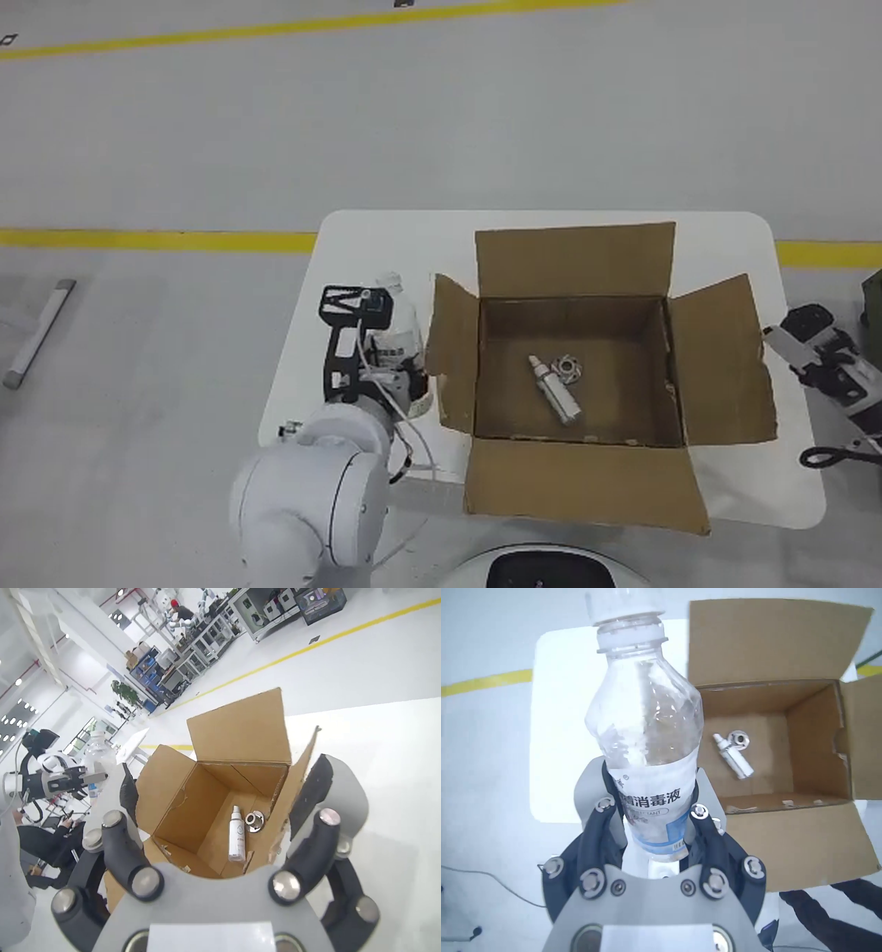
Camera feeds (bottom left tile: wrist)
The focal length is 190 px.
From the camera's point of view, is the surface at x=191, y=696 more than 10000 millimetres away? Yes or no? no
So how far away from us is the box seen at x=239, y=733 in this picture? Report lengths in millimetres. 360 millimetres
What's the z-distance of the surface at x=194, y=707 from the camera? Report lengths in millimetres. 3717 millimetres
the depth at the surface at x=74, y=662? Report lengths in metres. 5.306 metres
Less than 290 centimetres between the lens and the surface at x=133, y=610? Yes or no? no
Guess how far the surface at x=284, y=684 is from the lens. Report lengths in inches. 75.4 inches
